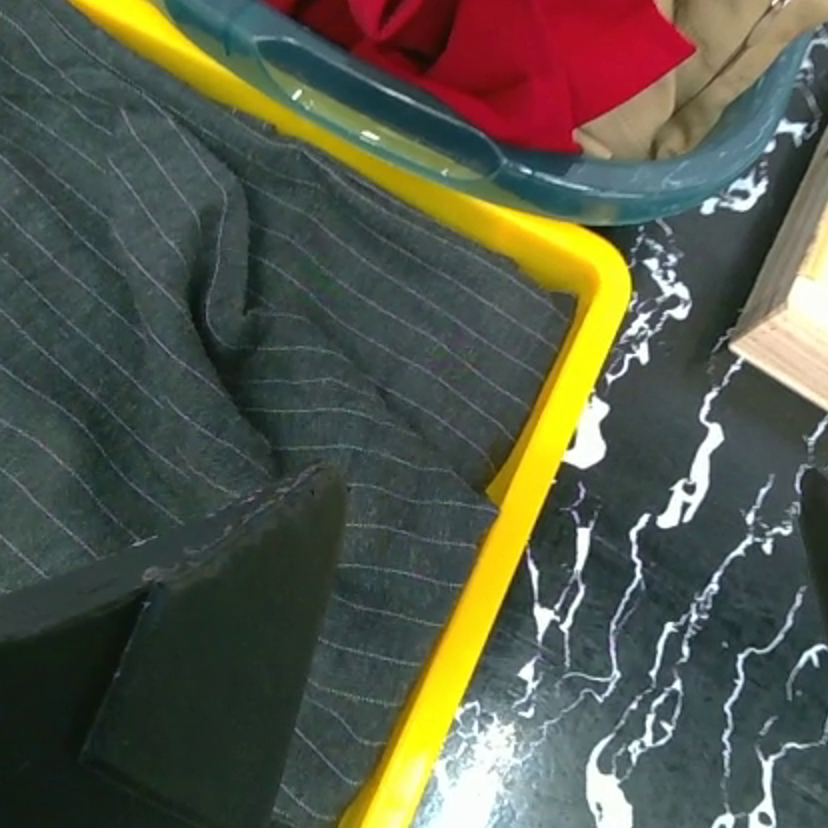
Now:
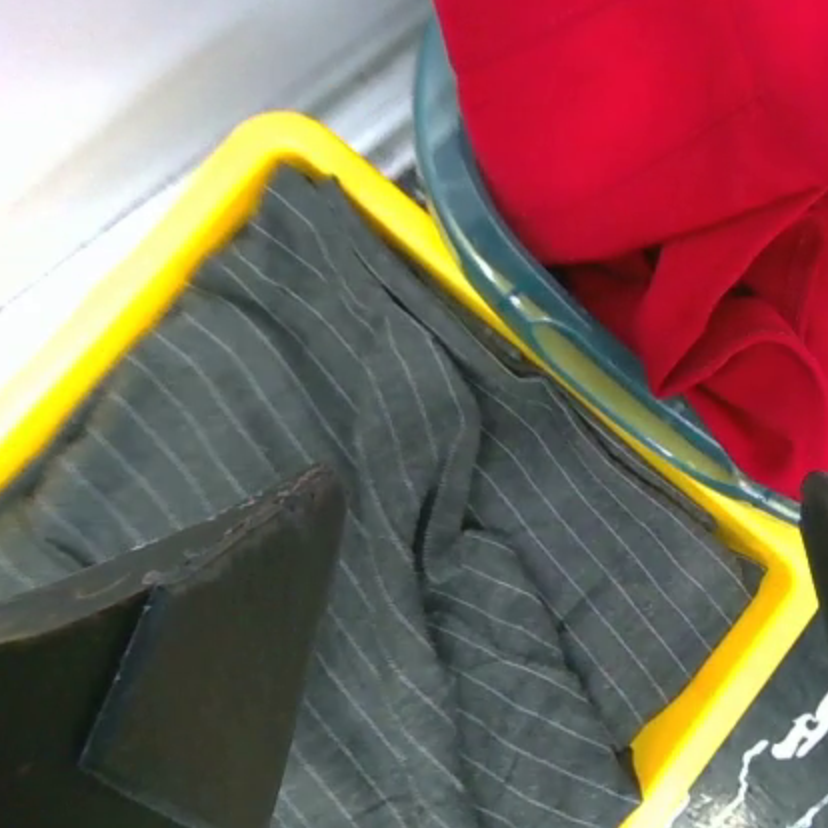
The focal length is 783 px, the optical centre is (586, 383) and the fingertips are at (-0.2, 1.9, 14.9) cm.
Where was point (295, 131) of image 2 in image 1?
out of view
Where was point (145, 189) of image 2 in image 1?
out of view
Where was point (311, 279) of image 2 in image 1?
[30, 88]
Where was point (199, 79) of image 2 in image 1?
out of view
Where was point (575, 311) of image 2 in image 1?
[296, 28]
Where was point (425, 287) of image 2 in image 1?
[152, 62]
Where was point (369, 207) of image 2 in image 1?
out of view
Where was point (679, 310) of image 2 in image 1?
out of view
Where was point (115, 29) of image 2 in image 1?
out of view
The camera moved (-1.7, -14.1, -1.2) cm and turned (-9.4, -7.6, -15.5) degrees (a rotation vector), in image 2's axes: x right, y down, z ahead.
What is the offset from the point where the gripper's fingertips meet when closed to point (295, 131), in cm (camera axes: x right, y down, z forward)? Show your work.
In image 1: out of view, so can't triangulate
Depth by eye ≈ 24.2 cm
Right of the camera ≈ -9.1 cm
Down from the camera ≈ -7.9 cm
Offset = (right, down, depth) - fingertips = (-9.1, -7.9, 24.2) - (-0.2, 1.9, 14.9) = (-8.9, -9.8, 9.3) cm
Between the fingers? no
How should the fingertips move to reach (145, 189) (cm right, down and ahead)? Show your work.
In image 1: out of view, so can't triangulate
Depth by eye ≈ 26.8 cm
Right of the camera ≈ -15.3 cm
Down from the camera ≈ -6.7 cm
Offset = (right, down, depth) - fingertips = (-15.3, -6.7, 26.8) - (-0.2, 1.9, 14.9) = (-15.1, -8.6, 11.9) cm
Between the fingers? no
